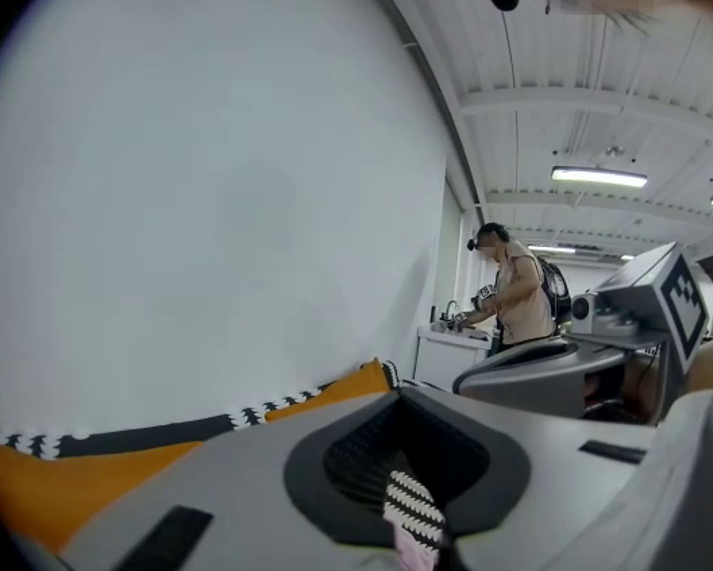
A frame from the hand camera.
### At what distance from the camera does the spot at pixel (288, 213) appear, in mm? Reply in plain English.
Looking through the camera, the spot at pixel (288, 213) is about 542mm away.

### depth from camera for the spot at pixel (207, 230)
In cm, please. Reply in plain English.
From the lens, the spot at pixel (207, 230) is about 39.8cm away.

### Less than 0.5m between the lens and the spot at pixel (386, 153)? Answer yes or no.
No

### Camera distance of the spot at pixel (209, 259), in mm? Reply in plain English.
The range from the camera to the spot at pixel (209, 259) is 412mm.

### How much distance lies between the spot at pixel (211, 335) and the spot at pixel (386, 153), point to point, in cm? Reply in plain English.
The distance from the spot at pixel (211, 335) to the spot at pixel (386, 153) is 96.2cm.

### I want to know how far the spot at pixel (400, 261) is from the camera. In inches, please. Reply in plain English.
The camera is separated from the spot at pixel (400, 261) by 40.3in.

